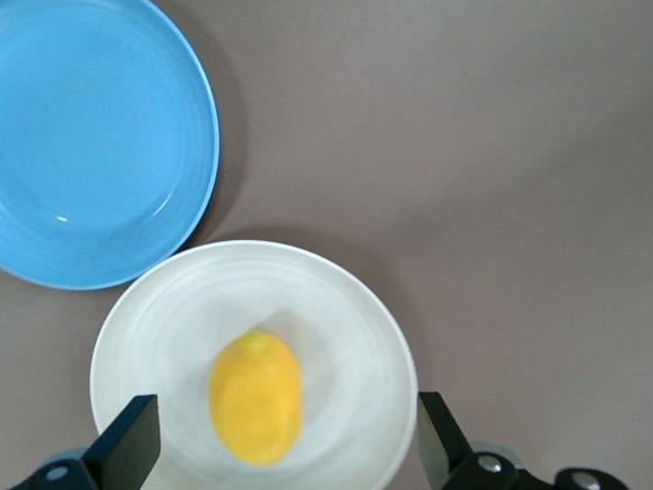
What's the range from the camera to the spot at pixel <203, 63>? Roughly is fine. Spell it out.
two hundred eighty-one millimetres
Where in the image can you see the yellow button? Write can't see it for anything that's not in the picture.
can't see it
Which of the spot at pixel <590, 461> or the lemon is the shorter distance from the camera? Write can't see it for anything that's not in the picture.
the lemon
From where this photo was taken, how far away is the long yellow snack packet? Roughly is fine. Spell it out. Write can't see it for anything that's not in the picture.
can't see it
